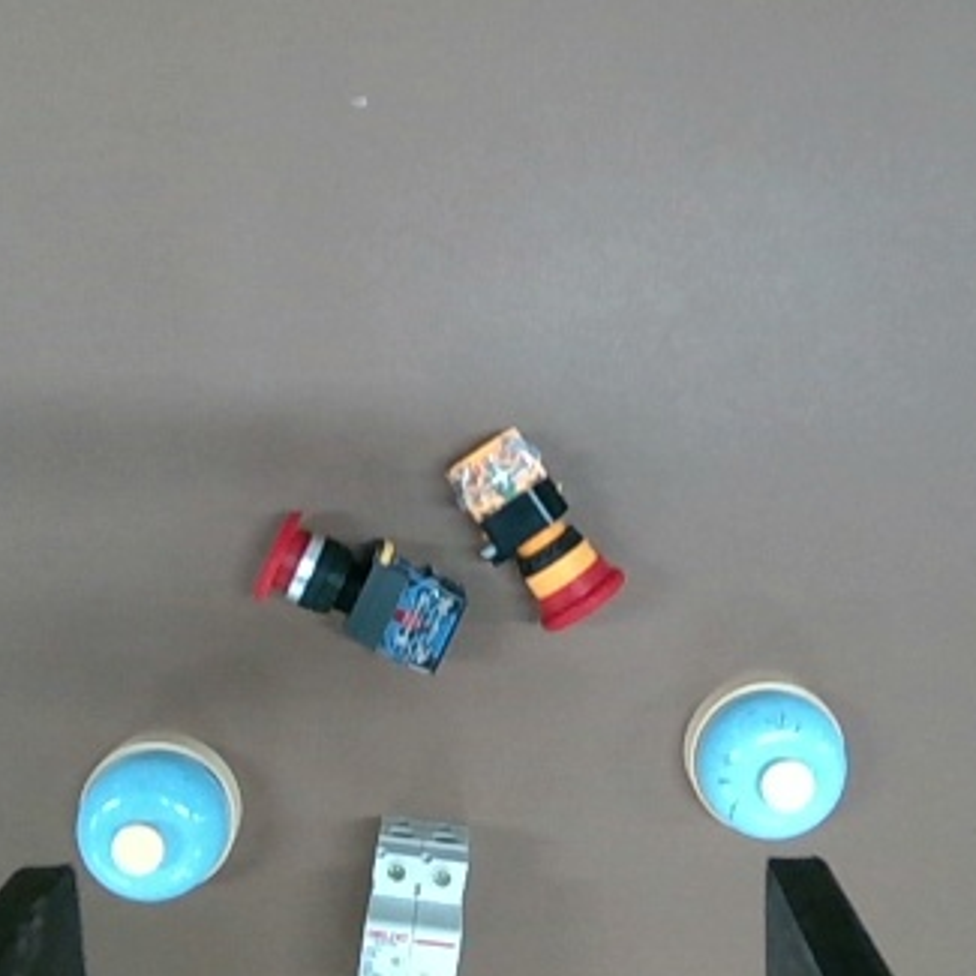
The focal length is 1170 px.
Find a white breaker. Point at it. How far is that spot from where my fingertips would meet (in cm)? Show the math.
Where the fingertips would meet: at (422, 880), depth: about 16.4 cm
White breaker: at (415, 917), depth: about 42.9 cm
Ahead = object depth - fingertip depth = 42.9 - 16.4 = 26.5 cm
Right of the fingertips: about -2.0 cm
Down from the fingertips: about 11.1 cm
Straight-line distance = sqrt(ahead^2 + right^2 + down^2) = sqrt(26.5^2 + (-2.0)^2 + 11.1^2) = 28.8 cm
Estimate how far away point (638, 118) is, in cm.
46.0
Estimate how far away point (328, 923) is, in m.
0.49
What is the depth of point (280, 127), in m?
0.46
